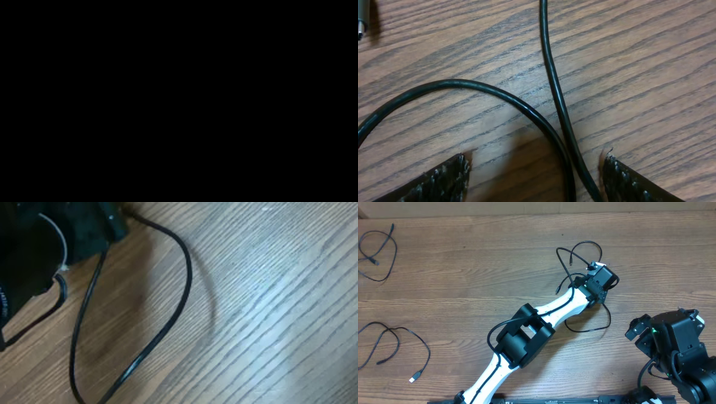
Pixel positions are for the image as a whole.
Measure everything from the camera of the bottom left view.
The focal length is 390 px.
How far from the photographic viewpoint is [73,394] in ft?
1.395

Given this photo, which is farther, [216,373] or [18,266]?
[216,373]

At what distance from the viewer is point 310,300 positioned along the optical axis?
1.132 feet

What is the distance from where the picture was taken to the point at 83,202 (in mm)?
324

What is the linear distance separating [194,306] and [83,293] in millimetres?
124

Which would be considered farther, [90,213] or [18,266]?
[90,213]

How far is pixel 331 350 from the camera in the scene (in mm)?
337

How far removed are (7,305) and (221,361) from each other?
0.198 m

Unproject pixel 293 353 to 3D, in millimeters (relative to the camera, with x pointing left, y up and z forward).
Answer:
(-103, -46, 349)

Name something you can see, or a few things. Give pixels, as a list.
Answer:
- tangled cable [181, 305]

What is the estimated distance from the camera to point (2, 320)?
24.7 cm

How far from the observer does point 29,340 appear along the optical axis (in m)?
0.447

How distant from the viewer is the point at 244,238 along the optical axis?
0.368 meters

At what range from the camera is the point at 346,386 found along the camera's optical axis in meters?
0.332

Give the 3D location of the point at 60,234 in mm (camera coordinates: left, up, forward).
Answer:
(92, 55, 315)

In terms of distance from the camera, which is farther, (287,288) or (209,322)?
(209,322)

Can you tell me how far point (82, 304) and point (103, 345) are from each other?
4.9 cm

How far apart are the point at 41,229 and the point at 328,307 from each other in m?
0.244
